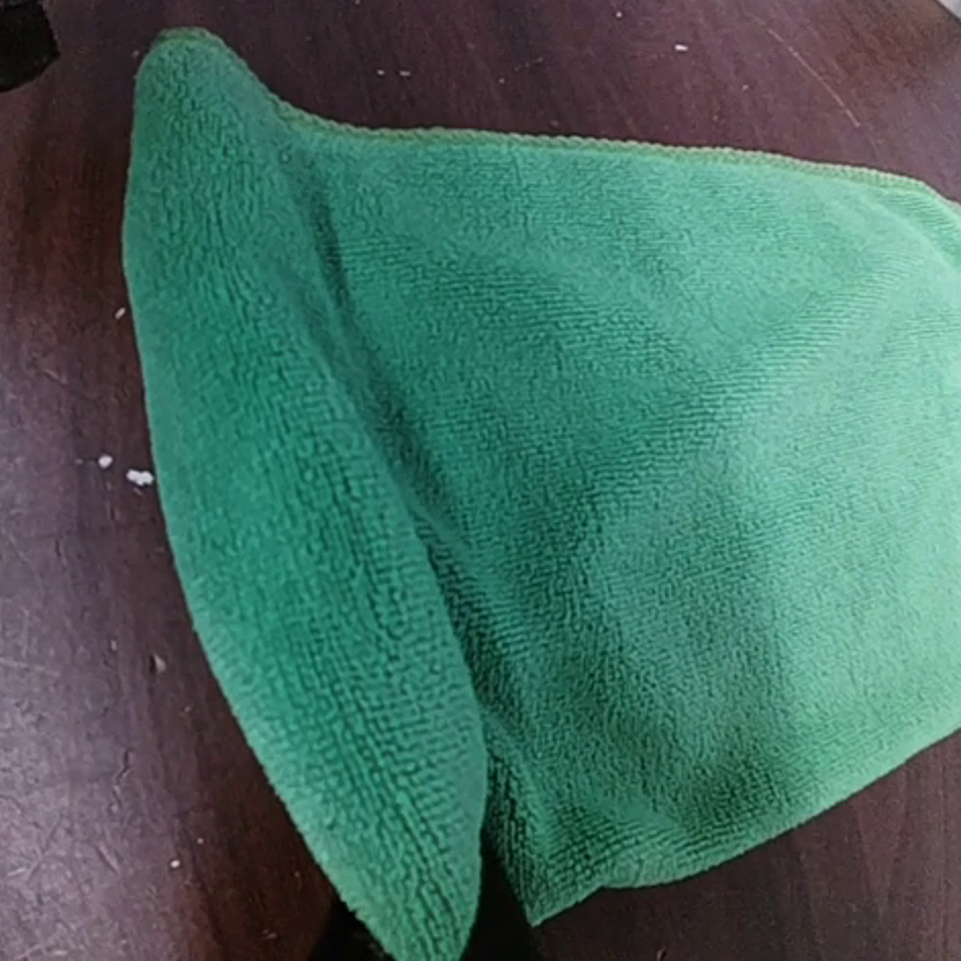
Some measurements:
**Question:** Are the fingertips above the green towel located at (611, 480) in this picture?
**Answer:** no

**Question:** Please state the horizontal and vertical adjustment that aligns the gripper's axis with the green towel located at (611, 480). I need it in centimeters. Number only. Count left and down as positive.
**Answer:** -3.3, -3.7

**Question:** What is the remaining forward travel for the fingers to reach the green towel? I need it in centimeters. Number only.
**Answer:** 4.5

